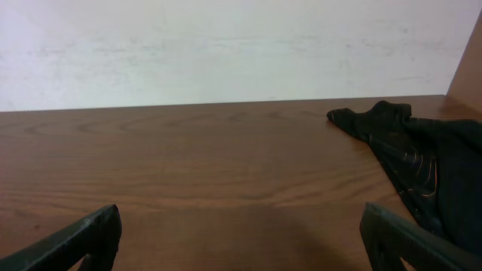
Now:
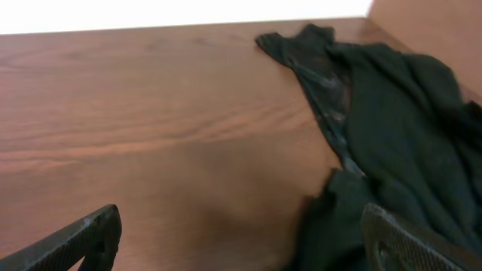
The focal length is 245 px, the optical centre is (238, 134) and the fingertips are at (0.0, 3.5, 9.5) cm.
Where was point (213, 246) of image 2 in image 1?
out of view
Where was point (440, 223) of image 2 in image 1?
out of view
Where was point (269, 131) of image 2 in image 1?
[346, 201]
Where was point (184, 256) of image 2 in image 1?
out of view
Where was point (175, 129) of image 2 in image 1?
[251, 191]
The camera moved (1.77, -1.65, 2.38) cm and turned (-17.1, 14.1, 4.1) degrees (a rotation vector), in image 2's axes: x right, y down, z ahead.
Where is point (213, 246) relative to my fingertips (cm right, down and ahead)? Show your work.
Same point in image 1: out of view, so can't triangulate
Estimated depth: about 23.1 cm
Right of the camera = (x - centre x) * depth / focal length = (213 - 238) * 23.1 / 245 = -2.4 cm
Down from the camera = (y - centre y) * depth / focal length = (246 - 134) * 23.1 / 245 = 10.6 cm
Offset = (right, down, depth) - fingertips = (-2.4, 10.6, 23.1) - (0.0, 3.5, 9.5) = (-2.4, 7.1, 13.6) cm
If I closed now, would that point be between the fingertips? no
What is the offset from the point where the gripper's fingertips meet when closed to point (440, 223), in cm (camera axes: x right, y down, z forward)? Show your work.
Same point in image 1: out of view, so can't triangulate
Estimated depth: about 23.1 cm
Right of the camera: about 19.2 cm
Down from the camera: about 8.6 cm
Offset = (right, down, depth) - fingertips = (19.2, 8.6, 23.1) - (0.0, 3.5, 9.5) = (19.2, 5.1, 13.6) cm
If I closed now, would that point be between the fingertips? no
